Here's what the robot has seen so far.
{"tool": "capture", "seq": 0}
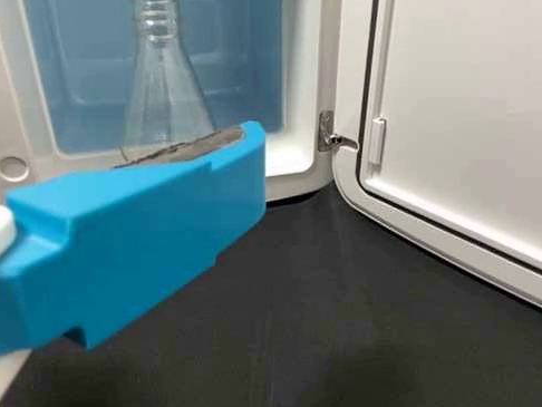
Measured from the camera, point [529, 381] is 0.243 meters away.
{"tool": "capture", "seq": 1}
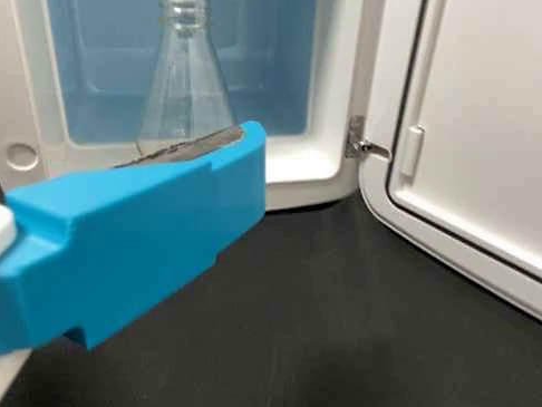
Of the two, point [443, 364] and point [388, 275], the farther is point [388, 275].
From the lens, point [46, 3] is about 0.333 meters away.
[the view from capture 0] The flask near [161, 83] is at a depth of 0.372 meters.
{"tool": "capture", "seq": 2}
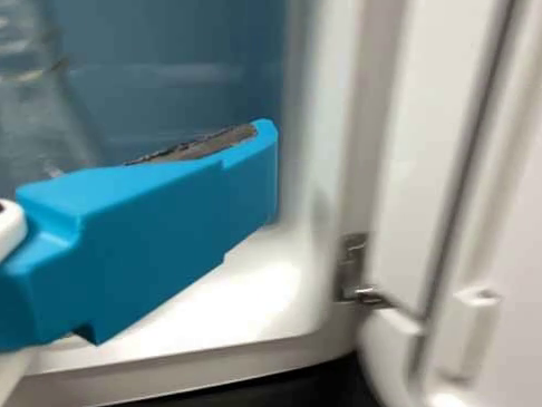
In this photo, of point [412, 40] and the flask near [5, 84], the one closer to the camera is point [412, 40].
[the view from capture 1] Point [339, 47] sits 0.340 meters from the camera.
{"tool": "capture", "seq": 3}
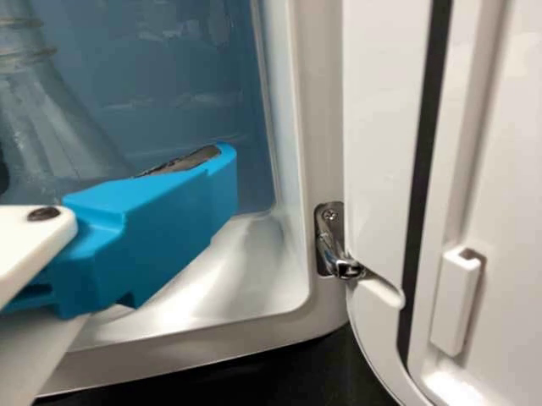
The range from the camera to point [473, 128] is 0.075 meters.
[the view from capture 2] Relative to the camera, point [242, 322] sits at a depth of 0.190 meters.
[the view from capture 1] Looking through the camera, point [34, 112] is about 0.296 meters away.
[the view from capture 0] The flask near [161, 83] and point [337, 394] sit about 0.257 meters from each other.
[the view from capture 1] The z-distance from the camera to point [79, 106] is 0.447 meters.
